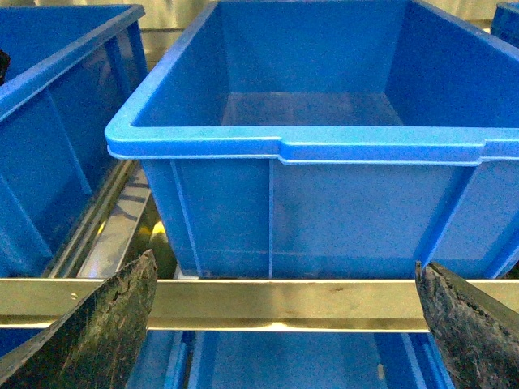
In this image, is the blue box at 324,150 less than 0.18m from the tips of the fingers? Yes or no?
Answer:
yes
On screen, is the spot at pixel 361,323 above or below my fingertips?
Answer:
below
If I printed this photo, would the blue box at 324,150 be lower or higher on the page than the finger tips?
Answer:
higher
